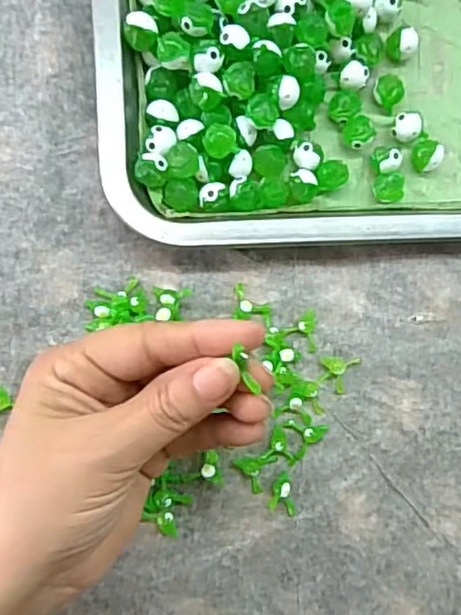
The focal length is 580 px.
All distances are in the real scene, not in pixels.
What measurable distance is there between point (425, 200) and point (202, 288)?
125 mm

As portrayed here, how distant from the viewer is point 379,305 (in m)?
0.295

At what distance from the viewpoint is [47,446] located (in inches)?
7.52

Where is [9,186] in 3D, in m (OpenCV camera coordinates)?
(-0.103, -0.055, 0.284)

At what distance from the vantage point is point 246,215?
0.282 m

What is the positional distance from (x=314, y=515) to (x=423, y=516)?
56mm

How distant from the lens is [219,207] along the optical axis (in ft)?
0.921

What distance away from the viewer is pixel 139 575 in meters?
0.267

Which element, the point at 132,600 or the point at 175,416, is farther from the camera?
the point at 132,600

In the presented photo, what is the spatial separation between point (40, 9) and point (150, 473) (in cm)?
22.6

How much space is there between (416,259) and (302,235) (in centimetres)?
6.6

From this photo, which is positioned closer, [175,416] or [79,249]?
[175,416]

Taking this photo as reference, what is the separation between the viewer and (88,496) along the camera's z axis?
7.34 inches

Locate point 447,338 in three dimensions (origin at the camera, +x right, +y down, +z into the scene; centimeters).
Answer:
(11.3, 1.7, 29.5)

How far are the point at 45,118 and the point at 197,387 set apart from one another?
0.547ft

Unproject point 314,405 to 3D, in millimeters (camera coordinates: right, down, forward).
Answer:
(43, 50, 285)

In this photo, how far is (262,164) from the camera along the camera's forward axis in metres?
0.286

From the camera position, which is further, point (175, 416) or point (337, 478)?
point (337, 478)

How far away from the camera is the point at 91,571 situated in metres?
0.208

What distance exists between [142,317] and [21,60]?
135 millimetres

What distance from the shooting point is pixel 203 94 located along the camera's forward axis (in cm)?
27.5
